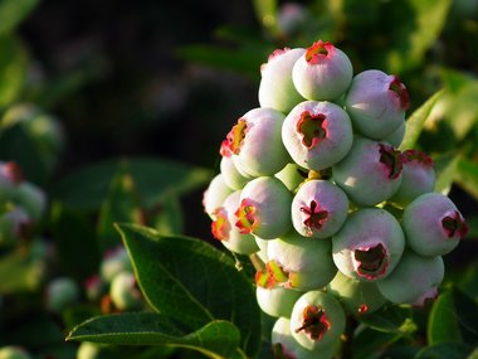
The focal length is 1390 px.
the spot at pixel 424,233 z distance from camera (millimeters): 228
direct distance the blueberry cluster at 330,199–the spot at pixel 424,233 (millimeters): 17
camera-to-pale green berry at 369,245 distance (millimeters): 224
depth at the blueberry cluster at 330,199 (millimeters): 224
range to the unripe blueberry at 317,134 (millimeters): 223
